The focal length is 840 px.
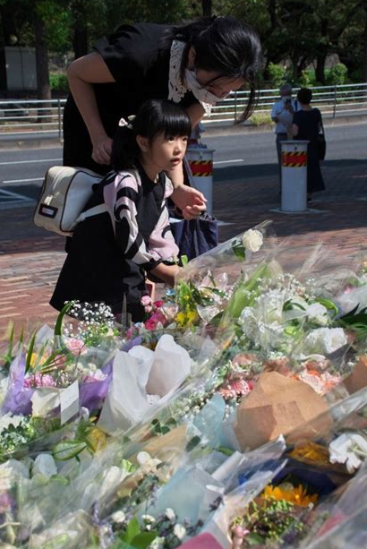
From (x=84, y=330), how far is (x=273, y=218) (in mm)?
7728

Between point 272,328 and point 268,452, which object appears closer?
point 268,452

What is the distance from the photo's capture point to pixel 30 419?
2018 mm

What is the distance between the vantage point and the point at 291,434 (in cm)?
169

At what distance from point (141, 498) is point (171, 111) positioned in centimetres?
196

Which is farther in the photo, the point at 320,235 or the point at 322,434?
the point at 320,235

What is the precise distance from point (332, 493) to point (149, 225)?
2.06m

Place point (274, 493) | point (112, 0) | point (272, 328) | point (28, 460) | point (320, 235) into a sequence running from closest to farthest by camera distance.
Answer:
point (274, 493), point (28, 460), point (272, 328), point (320, 235), point (112, 0)

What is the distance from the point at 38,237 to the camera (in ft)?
29.6

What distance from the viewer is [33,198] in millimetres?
12205

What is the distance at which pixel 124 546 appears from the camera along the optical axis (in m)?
1.47

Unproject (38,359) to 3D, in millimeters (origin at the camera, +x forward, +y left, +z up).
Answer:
(2357, 406, -237)

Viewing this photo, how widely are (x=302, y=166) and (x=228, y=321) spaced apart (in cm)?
828

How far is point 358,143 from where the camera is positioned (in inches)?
779

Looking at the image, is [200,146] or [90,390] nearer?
[90,390]

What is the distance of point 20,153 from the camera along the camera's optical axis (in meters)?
18.5

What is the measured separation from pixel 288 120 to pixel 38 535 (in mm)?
11142

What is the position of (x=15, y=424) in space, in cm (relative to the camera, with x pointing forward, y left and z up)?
(199, 39, -35)

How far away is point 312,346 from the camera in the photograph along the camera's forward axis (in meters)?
2.24

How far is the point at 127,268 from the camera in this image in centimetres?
340

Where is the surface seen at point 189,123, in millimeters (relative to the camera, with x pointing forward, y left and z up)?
(3358, -23, 601)

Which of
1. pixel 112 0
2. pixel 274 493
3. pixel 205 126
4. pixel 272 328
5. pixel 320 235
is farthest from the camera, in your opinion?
pixel 112 0

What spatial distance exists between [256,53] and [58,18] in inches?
915
